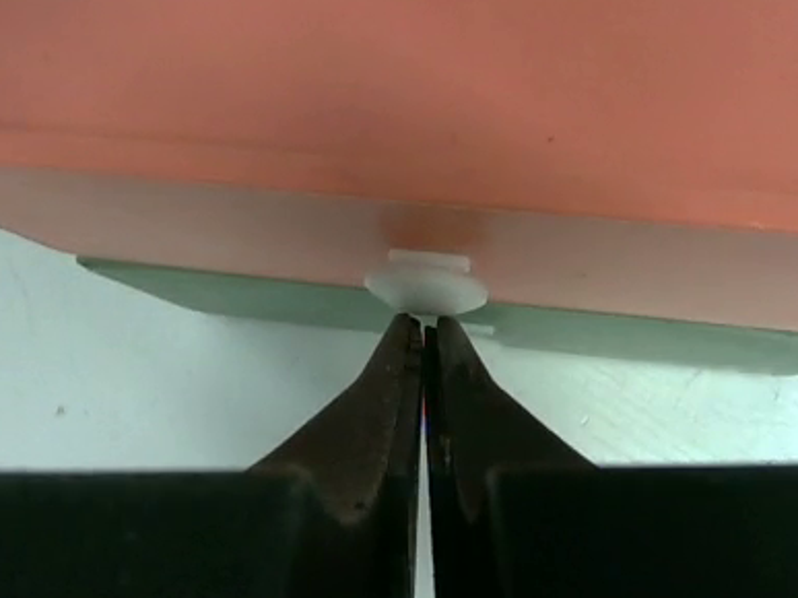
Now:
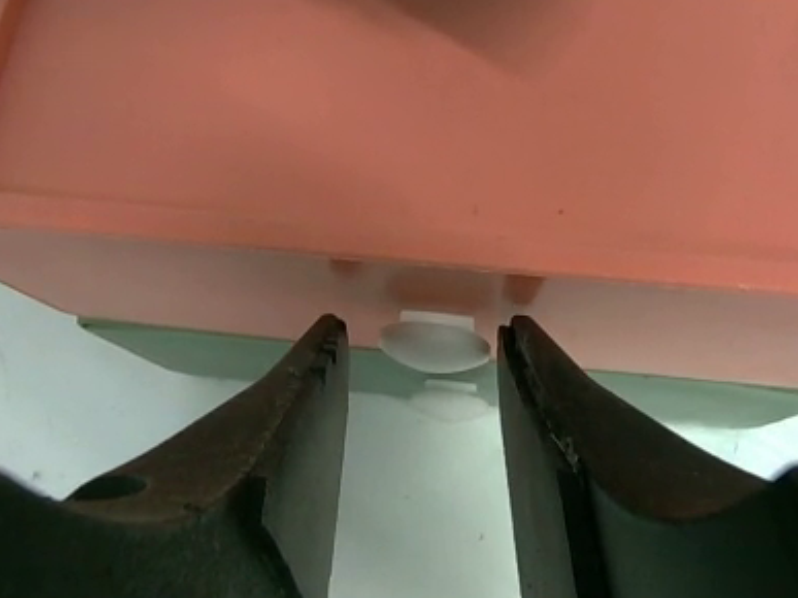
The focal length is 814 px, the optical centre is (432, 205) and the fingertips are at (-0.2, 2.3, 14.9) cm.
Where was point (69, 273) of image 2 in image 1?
[51, 211]
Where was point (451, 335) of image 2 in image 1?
[443, 275]
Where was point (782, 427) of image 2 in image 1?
out of view
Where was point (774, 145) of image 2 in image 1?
out of view
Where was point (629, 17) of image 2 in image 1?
out of view
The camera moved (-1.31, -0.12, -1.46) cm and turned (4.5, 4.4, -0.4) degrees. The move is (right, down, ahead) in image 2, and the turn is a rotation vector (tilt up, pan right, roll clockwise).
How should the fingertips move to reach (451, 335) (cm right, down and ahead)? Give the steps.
Match in image 1: (443, 275)
Lens distortion: small
Corrected for the turn = (443, 275) rotated by (-4.5, -4.4, 0.4) degrees = (379, 340)
Disparity in x = 379 − 451 = -72 px
Pixels from centre = 379 − 432 = -53 px
Depth = (focal length × move right − pixels from centre × move ahead) ÷ disparity = (814 × (-1.31) − (-53) × (-1.46)) ÷ (-72) = (-1066.34 − 77.38) ÷ (-72) = -1143.72 ÷ (-72) = 15.9 cm
Right of the camera = (x − centre x) × depth ÷ focal length = (451 − 432) × 15.9 ÷ 814 = 0.4 cm
Down from the camera = (y − centre y) × depth ÷ focal length = (335 − 205) × 15.9 ÷ 814 = 2.5 cm
From the fingertips = (right, down, depth) − fingertips = (0.4, 2.5, 15.9) − (-0.2, 2.3, 14.9) = (0.6, 0.2, 1.0) cm
Between the fingers? maybe
